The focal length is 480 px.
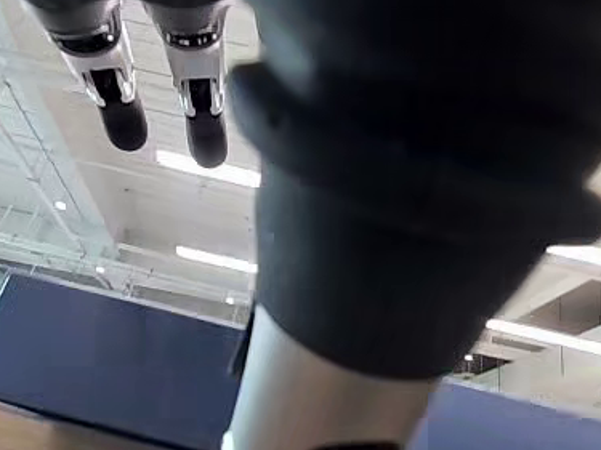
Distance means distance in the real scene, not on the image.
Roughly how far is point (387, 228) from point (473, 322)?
2.7cm

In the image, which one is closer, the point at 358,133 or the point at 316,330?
the point at 358,133

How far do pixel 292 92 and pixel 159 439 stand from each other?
0.516ft

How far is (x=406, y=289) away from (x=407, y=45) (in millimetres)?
39

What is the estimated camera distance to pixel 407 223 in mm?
65

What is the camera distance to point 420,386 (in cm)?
9.1

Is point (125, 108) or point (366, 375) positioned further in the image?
point (125, 108)

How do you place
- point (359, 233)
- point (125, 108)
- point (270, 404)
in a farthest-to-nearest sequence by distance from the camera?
point (125, 108)
point (270, 404)
point (359, 233)

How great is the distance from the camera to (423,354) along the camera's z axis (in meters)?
0.084

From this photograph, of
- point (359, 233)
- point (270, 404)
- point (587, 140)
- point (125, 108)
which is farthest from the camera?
point (125, 108)

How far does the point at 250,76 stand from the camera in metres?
0.069

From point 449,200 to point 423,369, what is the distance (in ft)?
0.127

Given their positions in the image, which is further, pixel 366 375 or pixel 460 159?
pixel 366 375

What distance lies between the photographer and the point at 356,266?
7.4cm

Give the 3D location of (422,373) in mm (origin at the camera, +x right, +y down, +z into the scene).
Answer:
(22, 27, 88)

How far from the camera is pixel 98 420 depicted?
0.175m

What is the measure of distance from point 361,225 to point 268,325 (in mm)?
33

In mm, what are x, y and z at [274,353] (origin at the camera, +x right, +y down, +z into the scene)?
(-5, 25, 92)

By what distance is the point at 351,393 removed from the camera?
0.291 ft

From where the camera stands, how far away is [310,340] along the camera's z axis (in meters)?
0.086

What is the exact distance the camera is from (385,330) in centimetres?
8.0

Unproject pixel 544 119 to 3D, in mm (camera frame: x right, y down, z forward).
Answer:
(20, -9, 43)
